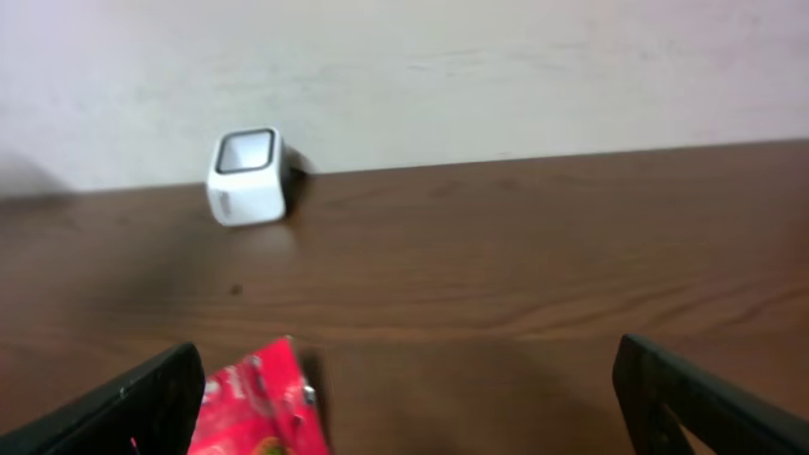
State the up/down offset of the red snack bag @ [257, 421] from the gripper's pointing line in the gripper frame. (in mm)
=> 124 down
